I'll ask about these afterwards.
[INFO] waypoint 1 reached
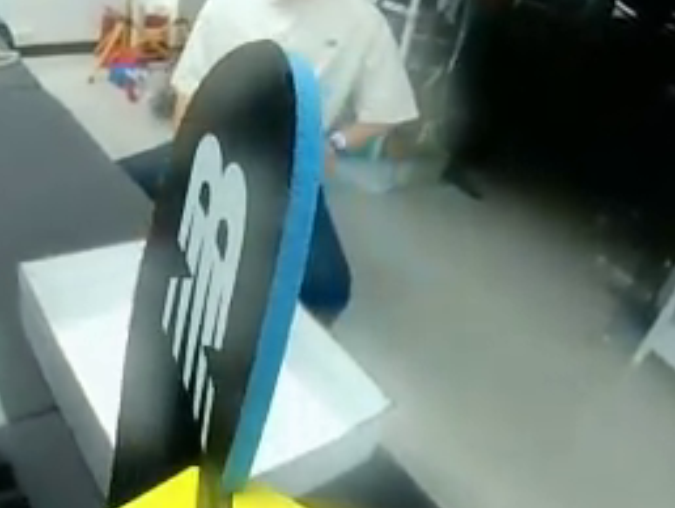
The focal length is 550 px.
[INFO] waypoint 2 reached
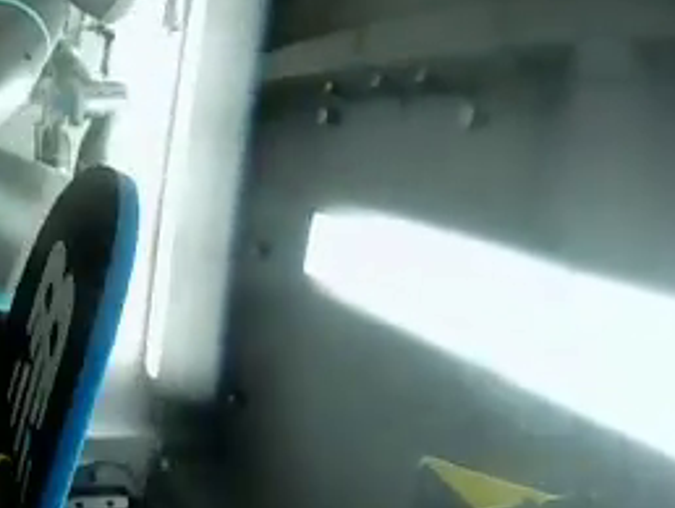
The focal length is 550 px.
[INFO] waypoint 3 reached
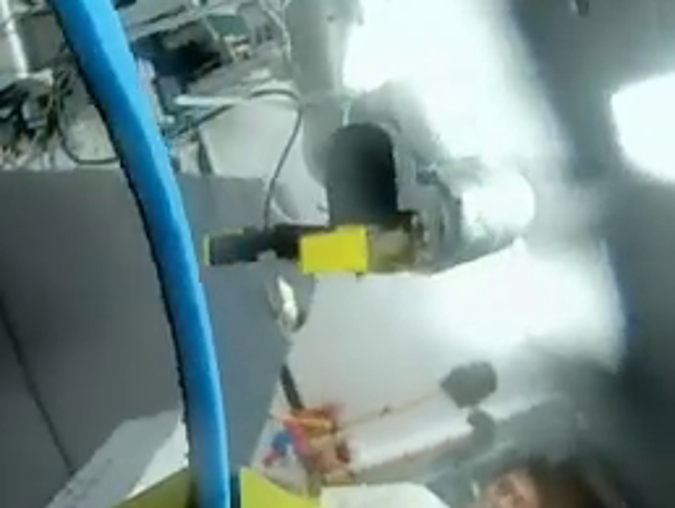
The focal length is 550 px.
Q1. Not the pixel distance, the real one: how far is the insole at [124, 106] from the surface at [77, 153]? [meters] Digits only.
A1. 2.73

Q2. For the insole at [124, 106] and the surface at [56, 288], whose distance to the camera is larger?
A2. surface at [56, 288]

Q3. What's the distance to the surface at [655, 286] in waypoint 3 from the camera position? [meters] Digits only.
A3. 4.00

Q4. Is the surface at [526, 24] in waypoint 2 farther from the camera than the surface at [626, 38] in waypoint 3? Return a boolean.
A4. False

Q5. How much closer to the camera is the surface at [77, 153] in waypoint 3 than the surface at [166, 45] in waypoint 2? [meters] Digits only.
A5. 2.12

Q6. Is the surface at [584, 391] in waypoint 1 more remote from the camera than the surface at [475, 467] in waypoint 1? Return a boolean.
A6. True

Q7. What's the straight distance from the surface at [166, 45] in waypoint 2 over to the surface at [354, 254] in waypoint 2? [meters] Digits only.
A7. 3.24

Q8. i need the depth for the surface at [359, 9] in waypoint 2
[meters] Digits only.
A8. 3.87

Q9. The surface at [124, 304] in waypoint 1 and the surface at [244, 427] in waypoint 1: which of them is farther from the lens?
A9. surface at [124, 304] in waypoint 1

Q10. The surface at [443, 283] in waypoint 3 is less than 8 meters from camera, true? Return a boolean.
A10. True

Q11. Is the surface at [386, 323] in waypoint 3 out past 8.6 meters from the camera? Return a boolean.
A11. False

